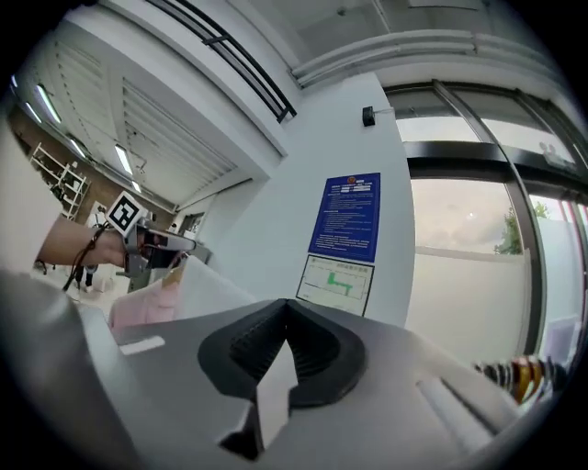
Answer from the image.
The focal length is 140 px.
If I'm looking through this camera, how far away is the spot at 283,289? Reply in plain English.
The spot at 283,289 sits 26 in from the camera.
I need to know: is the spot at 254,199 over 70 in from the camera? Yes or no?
no
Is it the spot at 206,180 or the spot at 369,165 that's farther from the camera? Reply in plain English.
Depth comparison of the spot at 206,180 and the spot at 369,165: the farther is the spot at 206,180.
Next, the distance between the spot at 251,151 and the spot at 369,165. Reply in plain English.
Going straight from the spot at 251,151 to the spot at 369,165 covers 36 in.
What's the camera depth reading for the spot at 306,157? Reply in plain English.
The spot at 306,157 lies at roughly 40 in from the camera.
